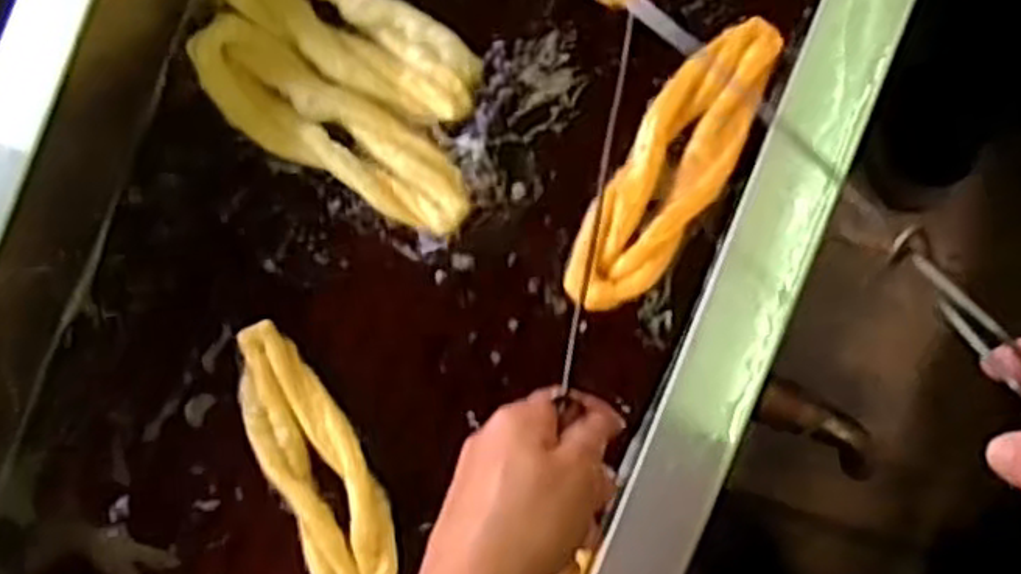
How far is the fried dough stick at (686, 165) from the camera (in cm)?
76.3
